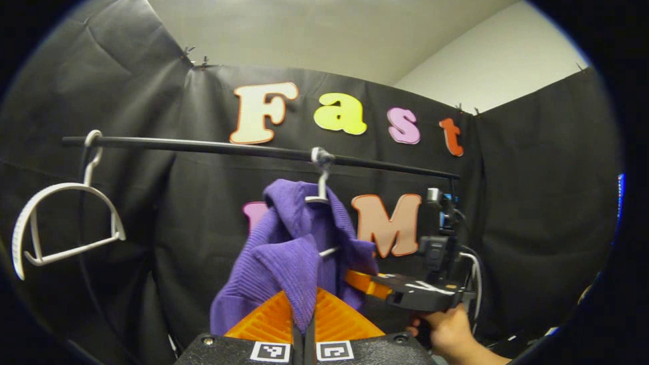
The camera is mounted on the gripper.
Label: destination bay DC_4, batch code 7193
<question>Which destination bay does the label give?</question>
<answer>DC_4</answer>
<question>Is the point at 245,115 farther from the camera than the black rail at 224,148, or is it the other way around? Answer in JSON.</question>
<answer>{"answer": "point at 245,115"}</answer>
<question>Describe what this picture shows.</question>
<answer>A gripper with orange fingers reaches toward a purple garment on a hanger hung from a dark rail, with colorful letters on a black backdrop and a hand holding another device at the right.</answer>
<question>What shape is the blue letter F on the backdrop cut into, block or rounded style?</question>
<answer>The letter F isn't blue; it is pale with an orange edge, and it has a rounded style.</answer>
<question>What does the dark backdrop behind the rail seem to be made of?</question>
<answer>It seems to be made of black fabric or a similar flexible sheet.</answer>
